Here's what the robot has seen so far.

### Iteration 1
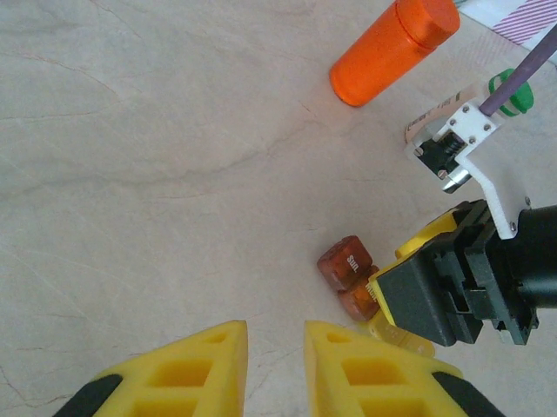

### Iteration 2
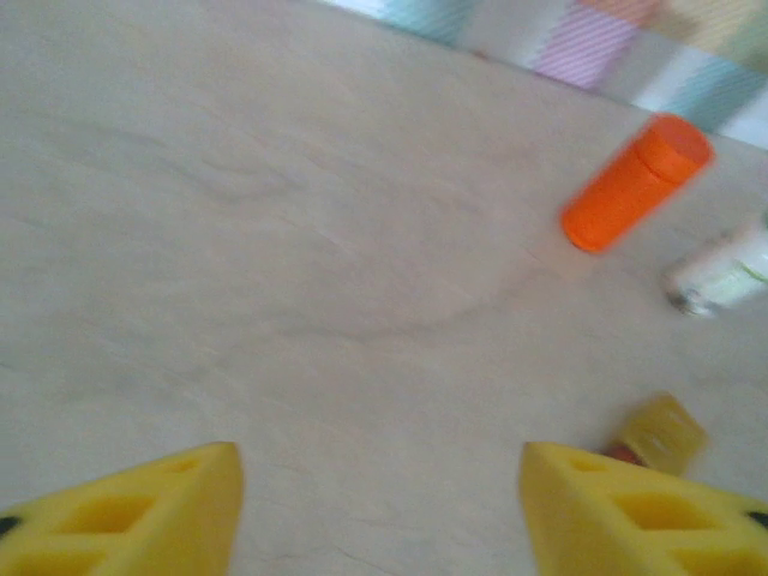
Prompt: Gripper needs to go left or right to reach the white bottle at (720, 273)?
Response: right

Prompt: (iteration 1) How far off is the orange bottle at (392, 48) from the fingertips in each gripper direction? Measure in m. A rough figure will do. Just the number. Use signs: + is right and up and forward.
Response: 0.10, 0.07, 0.24

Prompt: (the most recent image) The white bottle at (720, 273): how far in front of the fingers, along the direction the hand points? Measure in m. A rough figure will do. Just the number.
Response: 0.26

